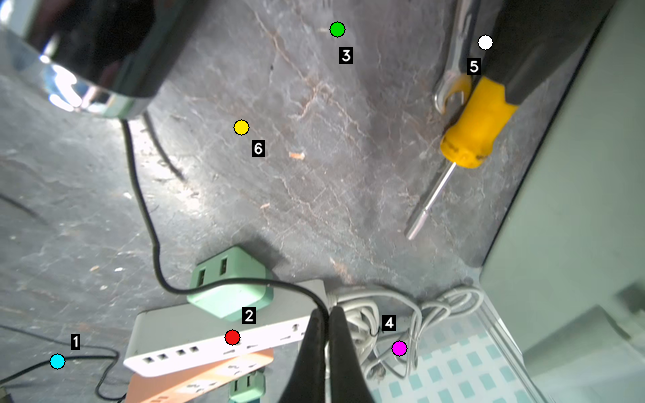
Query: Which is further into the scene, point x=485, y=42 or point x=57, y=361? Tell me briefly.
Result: Of the pair point x=485, y=42 and point x=57, y=361, the one farther out is point x=57, y=361.
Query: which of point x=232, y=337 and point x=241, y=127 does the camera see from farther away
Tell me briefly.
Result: Checking point x=232, y=337 against point x=241, y=127, the farther from the camera turns out to be point x=232, y=337.
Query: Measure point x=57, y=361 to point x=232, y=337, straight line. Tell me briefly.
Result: The direct distance between point x=57, y=361 and point x=232, y=337 works out to 15.0 cm.
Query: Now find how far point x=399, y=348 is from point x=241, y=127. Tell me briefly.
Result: In the real scene, point x=241, y=127 and point x=399, y=348 are separated by 44.5 cm, point to point.
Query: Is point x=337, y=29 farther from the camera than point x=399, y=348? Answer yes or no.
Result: no
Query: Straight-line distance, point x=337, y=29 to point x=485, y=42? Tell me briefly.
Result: The Euclidean distance from point x=337, y=29 to point x=485, y=42 measures 7.8 cm.
